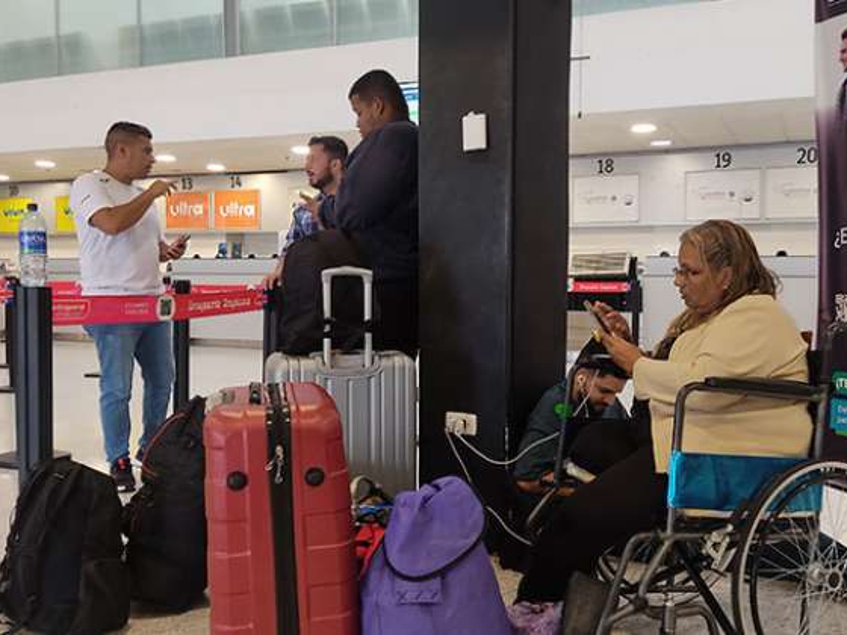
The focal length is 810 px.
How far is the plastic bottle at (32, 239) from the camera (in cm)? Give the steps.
Endpoints: (32, 202), (34, 286)
True span: about 27.4 cm
Apparent span = sqrt((34 - 32)^2 + (286 - 202)^2) = 84 px
Depth = focal length * true span / apparent span = 810 * 27.4 / 84 = 264.2 cm
